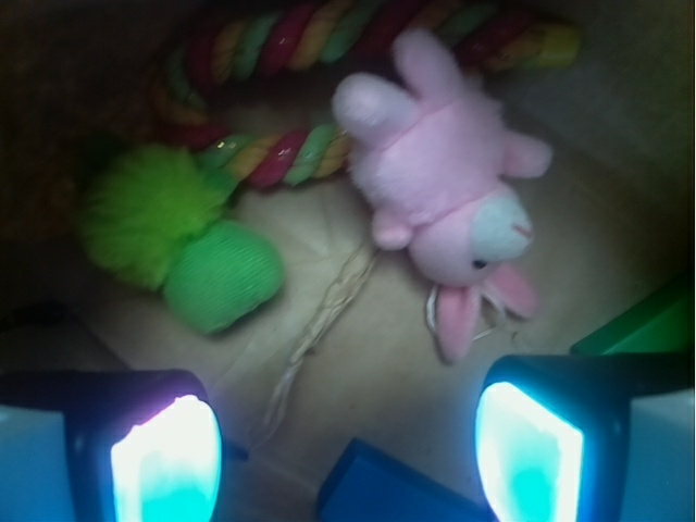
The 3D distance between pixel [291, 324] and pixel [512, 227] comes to 8 cm.
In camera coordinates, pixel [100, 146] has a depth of 12 cm.
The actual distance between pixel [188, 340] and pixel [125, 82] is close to 10 cm.
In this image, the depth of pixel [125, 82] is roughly 12 cm.
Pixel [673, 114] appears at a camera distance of 11 cm.
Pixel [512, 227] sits 10 cm from the camera.
